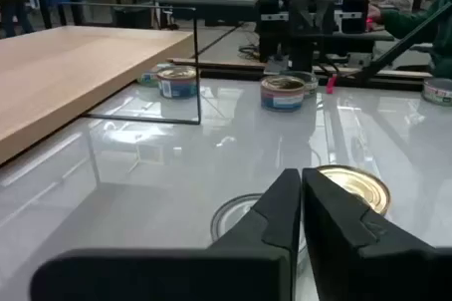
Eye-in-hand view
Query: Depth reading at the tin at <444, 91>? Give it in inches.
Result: It's about 25.5 in away.
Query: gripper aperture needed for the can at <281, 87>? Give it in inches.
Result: Close to 3.1 in.
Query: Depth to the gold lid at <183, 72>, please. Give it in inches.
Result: Roughly 24.7 in from the viewpoint.
